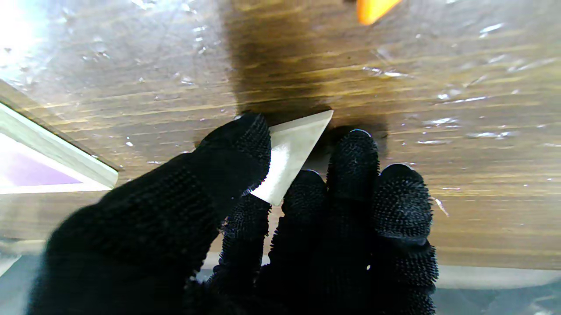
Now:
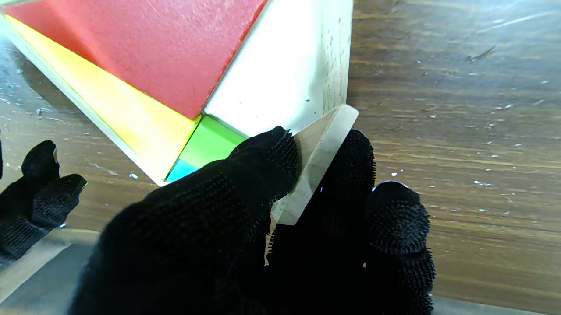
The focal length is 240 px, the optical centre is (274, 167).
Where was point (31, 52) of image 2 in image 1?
out of view
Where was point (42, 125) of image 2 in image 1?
out of view
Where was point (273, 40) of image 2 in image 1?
out of view
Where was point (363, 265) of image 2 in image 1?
moved
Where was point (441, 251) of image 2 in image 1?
hidden
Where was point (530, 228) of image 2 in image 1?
hidden
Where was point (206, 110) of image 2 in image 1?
out of view
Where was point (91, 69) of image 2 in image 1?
out of view
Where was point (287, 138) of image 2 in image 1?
on the gripper
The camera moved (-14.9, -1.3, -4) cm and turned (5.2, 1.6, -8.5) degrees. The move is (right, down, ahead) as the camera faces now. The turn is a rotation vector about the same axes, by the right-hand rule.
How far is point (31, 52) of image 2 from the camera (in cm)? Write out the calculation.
Same point in image 1: out of view, so can't triangulate
Estimated depth ~ 11.5 cm
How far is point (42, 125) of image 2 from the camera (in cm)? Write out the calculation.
Same point in image 1: out of view, so can't triangulate
Estimated depth ~ 19.2 cm
